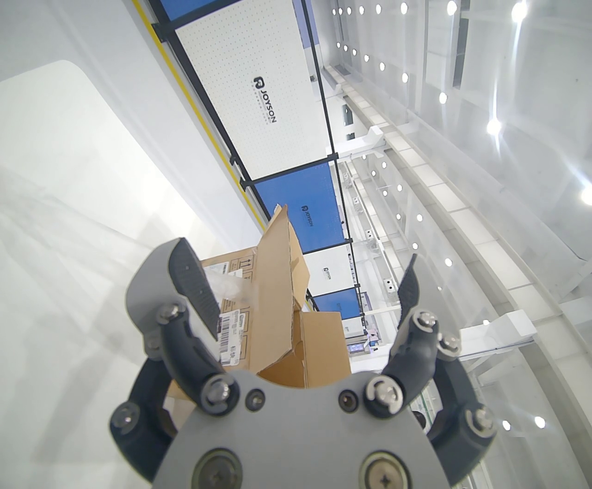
**Question:** Which object lies further away from the lens, the point at (412, 162) or the point at (263, 291)?
a: the point at (263, 291)
b: the point at (412, 162)
**Answer:** b

**Question:** I need to know which of the point at (430, 120) and the point at (247, 110) is farther from the camera.
a: the point at (430, 120)
b: the point at (247, 110)
**Answer:** a

**Question:** Distance between the point at (303, 254) and the point at (360, 3) please
a: 4.14 metres
b: 2.23 metres
c: 7.68 metres
**Answer:** c

**Question:** How far away does the point at (92, 66) sit from the point where this was shot?
a: 1.00 metres
b: 0.52 metres
c: 1.91 metres
**Answer:** a

**Question:** Can you tell if the point at (303, 254) is more than 7.9 metres away from the camera?
a: Yes
b: No
**Answer:** b

